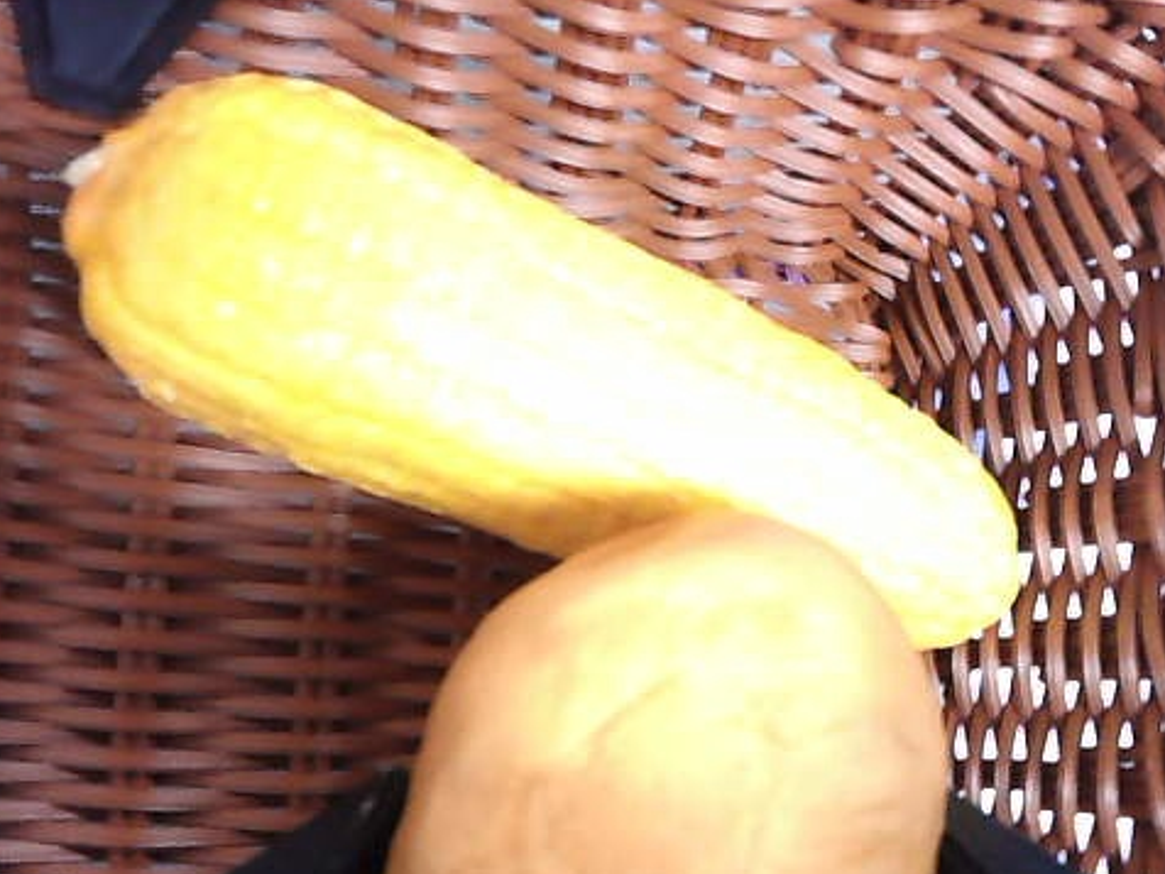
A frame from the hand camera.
Looking at the picture, what's the actual width of the corn cob near x=502, y=353 (inches)?
Answer: 1.6 inches
The corn cob near x=502, y=353 and the potato near x=666, y=845: which of them is farther from the lens?
Answer: the corn cob
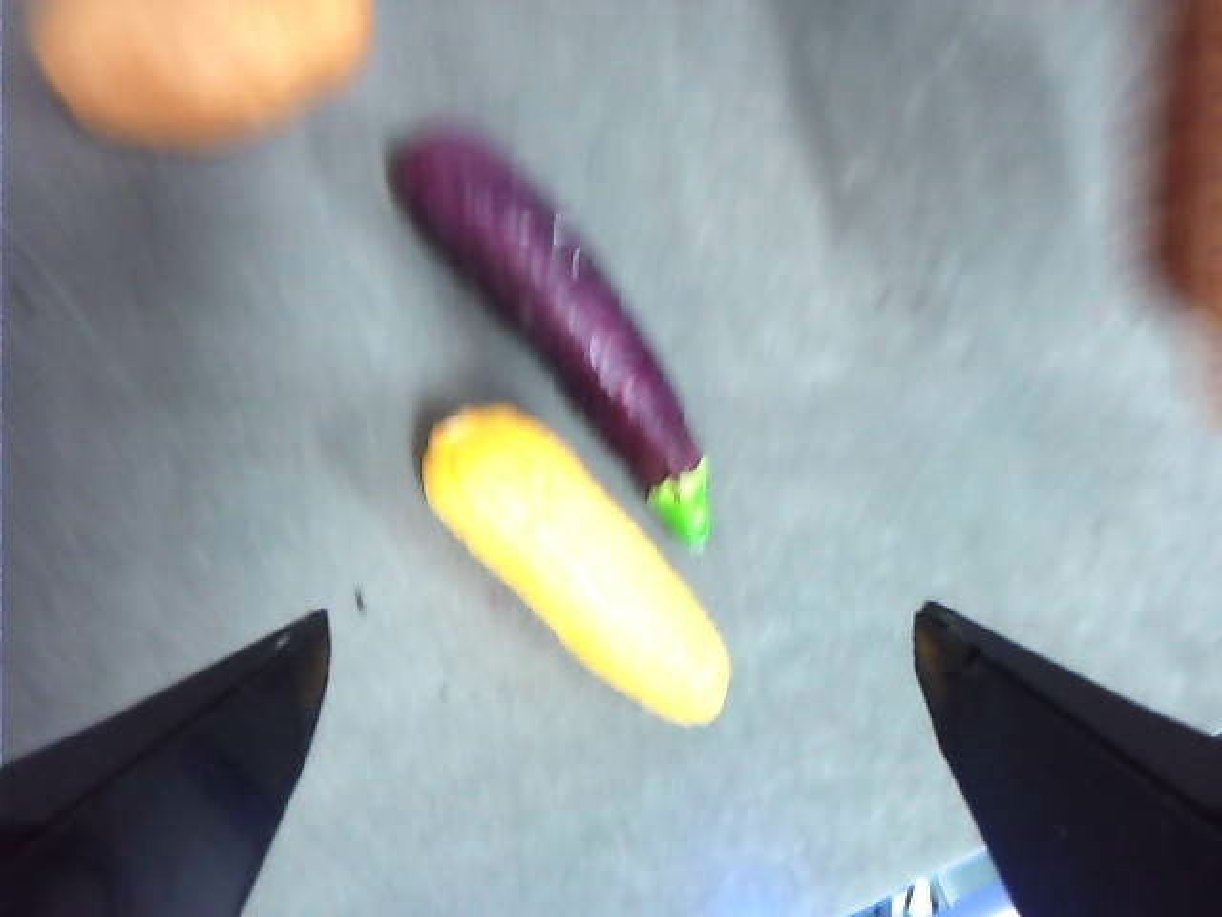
Looking at the picture, what's the actual width of the corn near x=573, y=558 (inches)?
Answer: 1.7 inches
